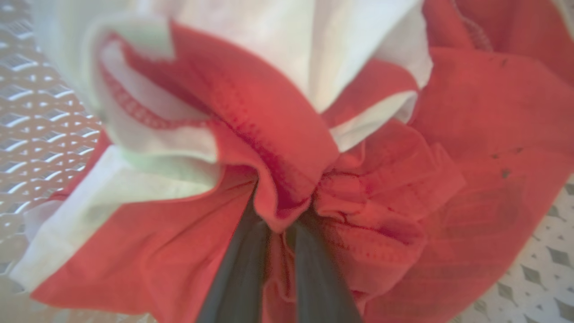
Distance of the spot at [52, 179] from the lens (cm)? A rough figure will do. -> 11
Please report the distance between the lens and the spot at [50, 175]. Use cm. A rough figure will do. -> 11
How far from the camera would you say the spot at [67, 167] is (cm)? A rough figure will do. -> 11
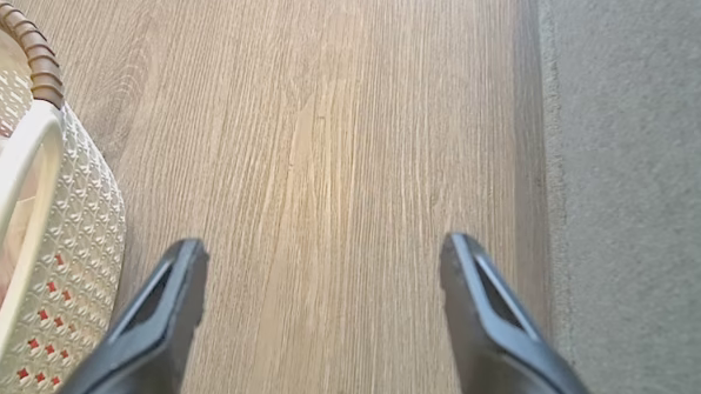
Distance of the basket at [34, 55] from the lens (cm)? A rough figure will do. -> 24
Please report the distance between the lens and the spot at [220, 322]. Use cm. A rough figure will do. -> 35
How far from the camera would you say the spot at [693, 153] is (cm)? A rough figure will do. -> 13
